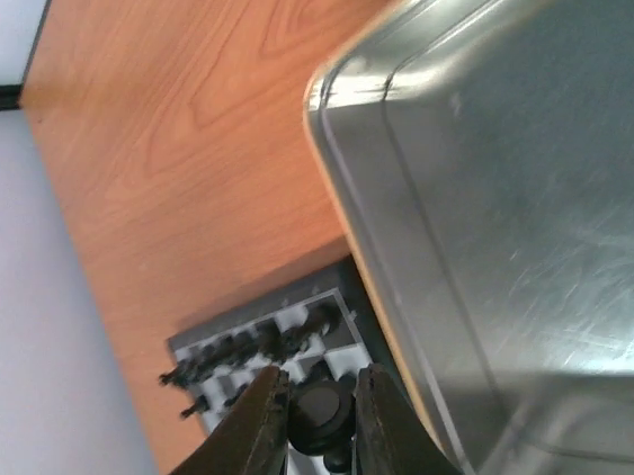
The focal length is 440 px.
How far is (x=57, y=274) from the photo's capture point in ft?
2.175

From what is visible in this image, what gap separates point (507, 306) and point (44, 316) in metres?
0.666

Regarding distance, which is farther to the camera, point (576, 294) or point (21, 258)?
point (21, 258)

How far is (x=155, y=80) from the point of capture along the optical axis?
0.344 metres

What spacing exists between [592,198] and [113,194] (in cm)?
44.8

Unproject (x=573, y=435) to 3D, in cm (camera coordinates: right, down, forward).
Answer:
(10.8, 8.3, 18.4)

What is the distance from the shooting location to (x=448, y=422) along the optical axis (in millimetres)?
172

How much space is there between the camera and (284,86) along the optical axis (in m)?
0.248

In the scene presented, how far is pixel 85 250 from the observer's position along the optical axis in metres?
0.600

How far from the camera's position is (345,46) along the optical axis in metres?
0.145

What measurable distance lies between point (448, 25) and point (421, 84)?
0.096ft

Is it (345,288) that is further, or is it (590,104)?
(345,288)

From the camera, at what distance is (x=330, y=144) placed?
16.8cm

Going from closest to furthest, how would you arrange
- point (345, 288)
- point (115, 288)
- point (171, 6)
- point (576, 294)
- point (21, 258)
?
point (576, 294) → point (345, 288) → point (171, 6) → point (115, 288) → point (21, 258)

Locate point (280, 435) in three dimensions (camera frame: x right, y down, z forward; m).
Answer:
(-0.006, 0.032, 0.072)

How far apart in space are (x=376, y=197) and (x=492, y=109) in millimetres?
56

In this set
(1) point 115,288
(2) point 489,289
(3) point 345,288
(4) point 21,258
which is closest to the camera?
(2) point 489,289

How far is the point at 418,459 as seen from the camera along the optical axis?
0.184 ft

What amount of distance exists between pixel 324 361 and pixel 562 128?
7.07 inches

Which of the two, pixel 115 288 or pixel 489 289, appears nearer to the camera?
pixel 489 289

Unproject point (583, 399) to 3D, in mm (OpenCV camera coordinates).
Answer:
(109, 66, 179)

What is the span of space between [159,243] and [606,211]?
14.60 inches

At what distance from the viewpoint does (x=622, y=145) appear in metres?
0.143
